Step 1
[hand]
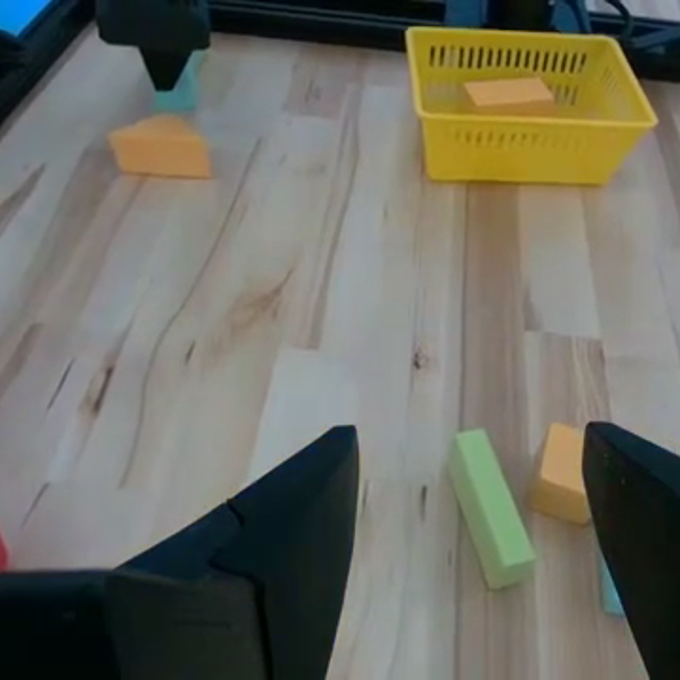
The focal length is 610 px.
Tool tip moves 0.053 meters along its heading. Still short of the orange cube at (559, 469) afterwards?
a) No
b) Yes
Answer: b)
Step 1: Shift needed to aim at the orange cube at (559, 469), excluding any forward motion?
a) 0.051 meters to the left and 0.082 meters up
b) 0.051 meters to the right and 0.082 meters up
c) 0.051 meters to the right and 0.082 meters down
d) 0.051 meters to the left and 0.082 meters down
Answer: c)
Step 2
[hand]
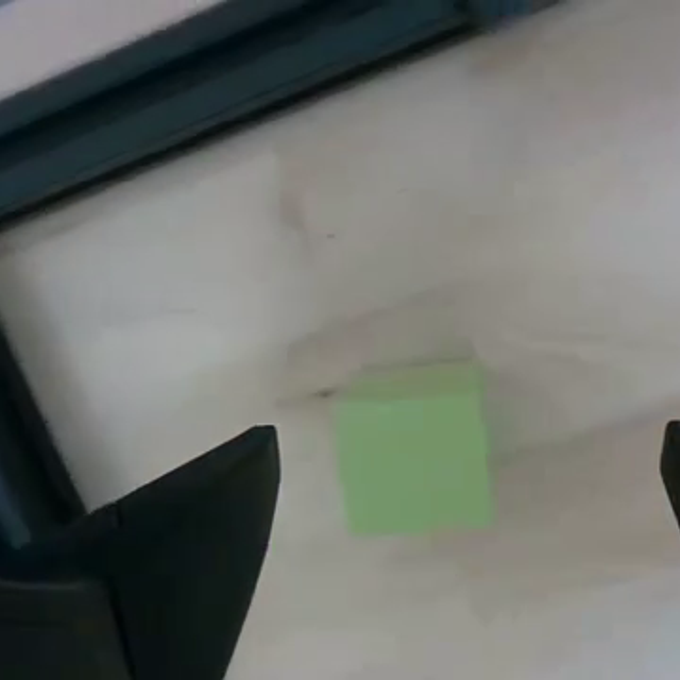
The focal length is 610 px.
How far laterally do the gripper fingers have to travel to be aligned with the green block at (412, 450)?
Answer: 0.010 meters to the left
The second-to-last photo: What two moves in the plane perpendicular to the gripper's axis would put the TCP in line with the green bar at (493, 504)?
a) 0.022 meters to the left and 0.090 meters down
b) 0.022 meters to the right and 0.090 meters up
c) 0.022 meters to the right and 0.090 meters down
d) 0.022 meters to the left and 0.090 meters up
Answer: c)
